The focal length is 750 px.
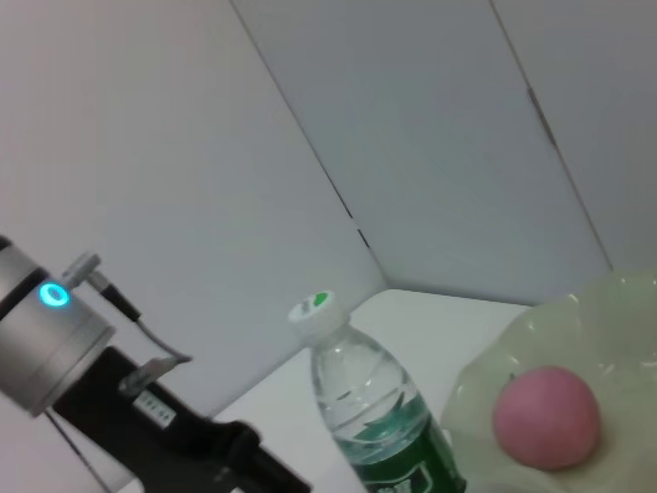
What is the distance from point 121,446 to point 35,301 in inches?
3.48

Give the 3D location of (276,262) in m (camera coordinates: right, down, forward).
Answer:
(-0.062, 0.019, 0.897)

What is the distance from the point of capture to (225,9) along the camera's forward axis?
2.816ft

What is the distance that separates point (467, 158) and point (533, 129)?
9.8cm

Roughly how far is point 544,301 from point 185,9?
494mm

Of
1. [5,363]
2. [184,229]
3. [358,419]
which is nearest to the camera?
[5,363]

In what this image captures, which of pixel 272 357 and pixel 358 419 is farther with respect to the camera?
pixel 272 357

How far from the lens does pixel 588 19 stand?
0.46 metres

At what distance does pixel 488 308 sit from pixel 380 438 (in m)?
0.34

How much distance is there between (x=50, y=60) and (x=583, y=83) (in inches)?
21.12

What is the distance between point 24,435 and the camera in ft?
2.58

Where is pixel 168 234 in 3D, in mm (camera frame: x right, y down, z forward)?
(-177, -14, 840)

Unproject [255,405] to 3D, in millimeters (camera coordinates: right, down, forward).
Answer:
(-81, 176, 829)

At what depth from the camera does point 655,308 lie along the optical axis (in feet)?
1.69

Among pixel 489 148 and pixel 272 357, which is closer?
pixel 489 148

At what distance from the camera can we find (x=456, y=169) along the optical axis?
2.225 ft

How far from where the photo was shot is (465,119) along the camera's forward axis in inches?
24.57

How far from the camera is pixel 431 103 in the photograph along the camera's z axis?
65.0 cm

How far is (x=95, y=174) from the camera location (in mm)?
804

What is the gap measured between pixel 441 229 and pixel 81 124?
0.39 meters

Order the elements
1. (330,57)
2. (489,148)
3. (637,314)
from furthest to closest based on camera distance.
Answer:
(330,57) > (489,148) > (637,314)

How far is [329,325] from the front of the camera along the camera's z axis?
42.9 centimetres

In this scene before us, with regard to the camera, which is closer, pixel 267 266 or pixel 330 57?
pixel 330 57
